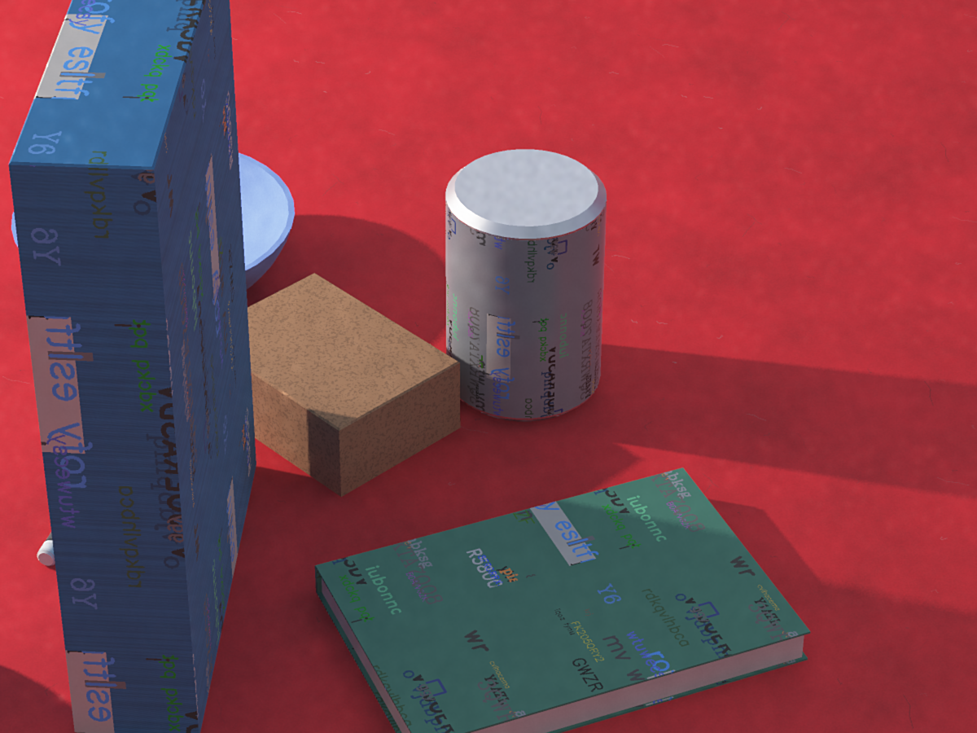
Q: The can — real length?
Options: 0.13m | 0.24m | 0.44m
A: 0.13m
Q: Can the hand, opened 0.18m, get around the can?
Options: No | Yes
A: Yes
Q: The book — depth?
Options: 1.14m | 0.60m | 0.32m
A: 1.14m
